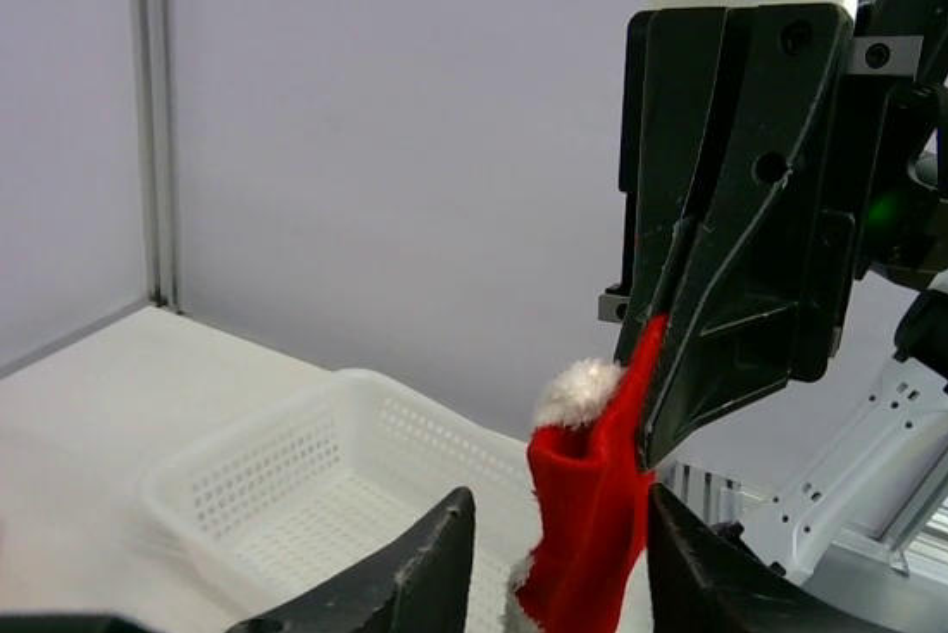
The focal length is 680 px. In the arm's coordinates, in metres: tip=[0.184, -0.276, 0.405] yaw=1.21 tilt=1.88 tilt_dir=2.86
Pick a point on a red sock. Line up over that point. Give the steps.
Red sock: at (569, 585)
Where the gripper would land: (553, 498)
Gap right in the image ≈ 0.003 m
Gap up in the image ≈ -0.023 m
Image right, in the arm's axes = (cos(yaw), sin(yaw)) = (cos(1.21), sin(1.21)) = (0.353, 0.936)
Image up, in the arm's axes = (-sin(yaw), cos(yaw)) = (-0.936, 0.353)
Move = gap right · image right + gap up · image up = 0.003 · (0.353, 0.936) + (-0.023) · (-0.936, 0.353) = (0.023, -0.005) m
Goal = tip + move = (0.184, -0.276) + (0.023, -0.005) = (0.207, -0.281) m
Distance to move = √(0.023² + (-0.005)²) = 0.024 m
Lined up to begin with (within 0.02 m)? 0.024 ≥ 0.02, so no
